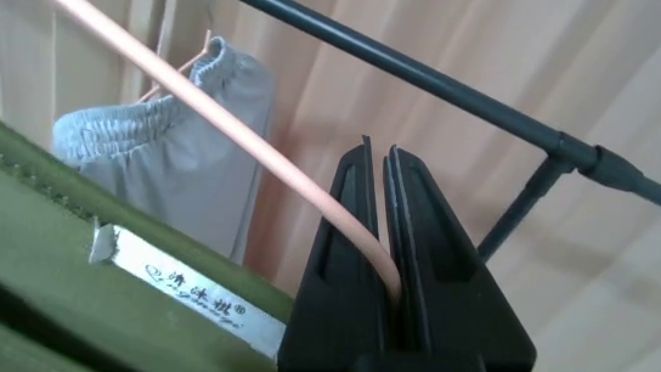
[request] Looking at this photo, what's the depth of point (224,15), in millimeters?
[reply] Roughly 655 mm from the viewpoint.
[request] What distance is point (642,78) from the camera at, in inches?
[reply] Close to 22.3 in.
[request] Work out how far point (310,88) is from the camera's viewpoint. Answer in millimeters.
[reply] 698 mm, roughly.
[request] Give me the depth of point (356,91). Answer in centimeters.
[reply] Close to 68.2 cm.
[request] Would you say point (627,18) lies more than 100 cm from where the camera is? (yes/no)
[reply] No
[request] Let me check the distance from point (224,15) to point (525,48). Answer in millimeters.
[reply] 484 mm or so.
